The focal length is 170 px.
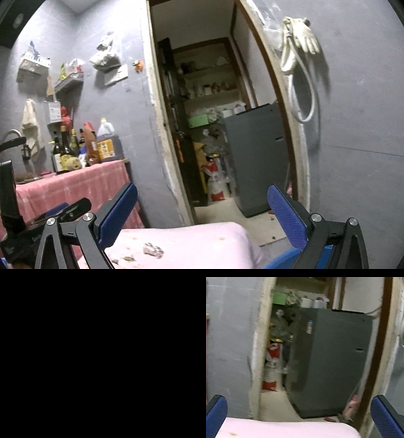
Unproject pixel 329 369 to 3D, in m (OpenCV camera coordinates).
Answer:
(0.180, 0.090, 1.234)

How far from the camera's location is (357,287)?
1.558m

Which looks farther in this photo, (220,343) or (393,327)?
(393,327)

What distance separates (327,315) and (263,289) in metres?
0.578

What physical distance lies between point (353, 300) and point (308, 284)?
636 mm

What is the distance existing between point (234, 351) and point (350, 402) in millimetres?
1010

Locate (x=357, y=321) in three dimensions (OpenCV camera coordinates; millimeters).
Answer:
(402, -270, 1221)

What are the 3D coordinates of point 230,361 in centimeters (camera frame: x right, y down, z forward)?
(-32.0, 1.9, 68.0)

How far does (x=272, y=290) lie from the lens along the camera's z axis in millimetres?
684

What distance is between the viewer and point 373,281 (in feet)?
4.222

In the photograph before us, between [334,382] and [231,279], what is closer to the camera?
[231,279]

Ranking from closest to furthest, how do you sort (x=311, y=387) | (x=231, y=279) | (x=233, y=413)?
1. (x=231, y=279)
2. (x=233, y=413)
3. (x=311, y=387)

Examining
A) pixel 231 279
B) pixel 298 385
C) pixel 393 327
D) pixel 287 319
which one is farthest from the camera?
pixel 287 319

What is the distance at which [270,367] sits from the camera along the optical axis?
165.9 centimetres

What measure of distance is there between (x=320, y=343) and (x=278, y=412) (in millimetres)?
671

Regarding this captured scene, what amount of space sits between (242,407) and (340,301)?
1.631 m

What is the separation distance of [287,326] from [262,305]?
1045 mm

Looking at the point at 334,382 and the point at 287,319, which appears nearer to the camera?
the point at 334,382

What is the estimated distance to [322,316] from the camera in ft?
3.646

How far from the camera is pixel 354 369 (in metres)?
1.309

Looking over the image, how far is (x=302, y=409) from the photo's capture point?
127.7 cm

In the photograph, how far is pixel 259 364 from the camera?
728 mm

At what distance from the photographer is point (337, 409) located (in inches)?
53.83
